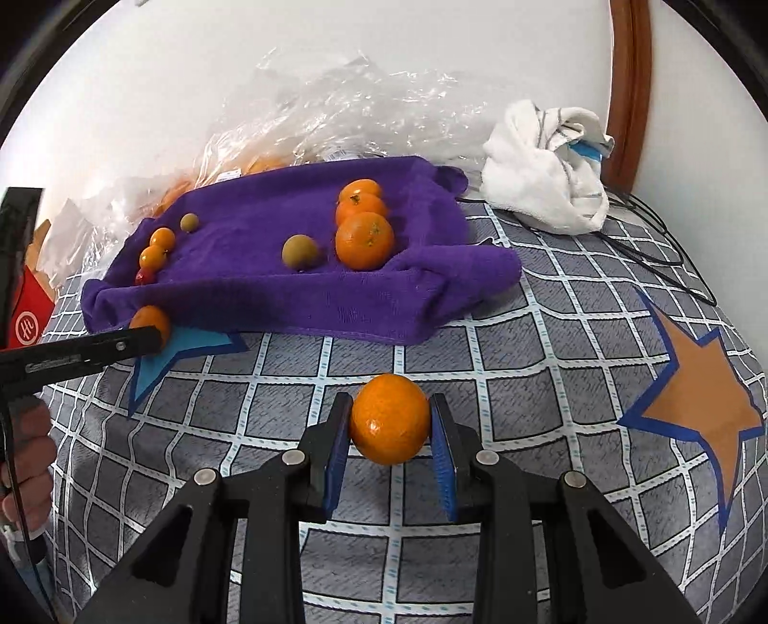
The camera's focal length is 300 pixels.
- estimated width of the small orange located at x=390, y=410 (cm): 3.1
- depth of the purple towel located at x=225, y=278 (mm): 167
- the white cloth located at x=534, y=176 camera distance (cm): 20.4
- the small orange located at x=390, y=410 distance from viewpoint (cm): 10.4
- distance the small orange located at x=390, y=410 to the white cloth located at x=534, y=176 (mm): 222
